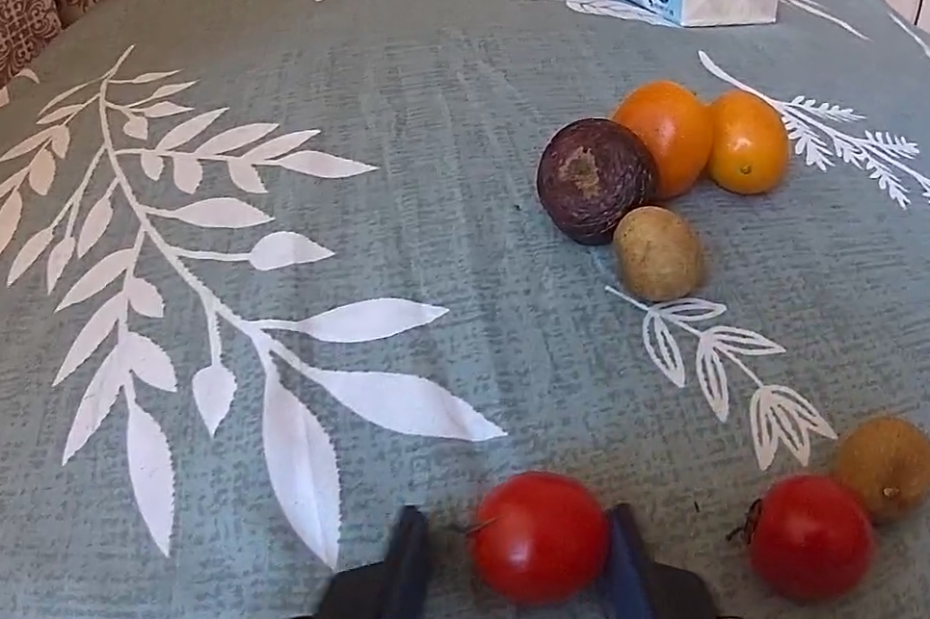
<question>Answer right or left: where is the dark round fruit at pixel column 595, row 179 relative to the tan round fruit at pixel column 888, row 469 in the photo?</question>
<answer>left</answer>
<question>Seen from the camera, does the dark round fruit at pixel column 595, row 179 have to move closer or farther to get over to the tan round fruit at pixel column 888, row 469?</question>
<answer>closer</answer>
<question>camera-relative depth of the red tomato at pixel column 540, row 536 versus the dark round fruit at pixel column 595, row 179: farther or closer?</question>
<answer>closer</answer>
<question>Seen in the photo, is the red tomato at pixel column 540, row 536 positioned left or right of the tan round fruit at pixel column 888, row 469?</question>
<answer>left</answer>
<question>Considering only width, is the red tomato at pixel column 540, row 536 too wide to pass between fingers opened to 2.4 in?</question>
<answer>Nope.</answer>
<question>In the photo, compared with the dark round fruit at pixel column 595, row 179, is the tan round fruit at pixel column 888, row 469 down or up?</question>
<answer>down</answer>
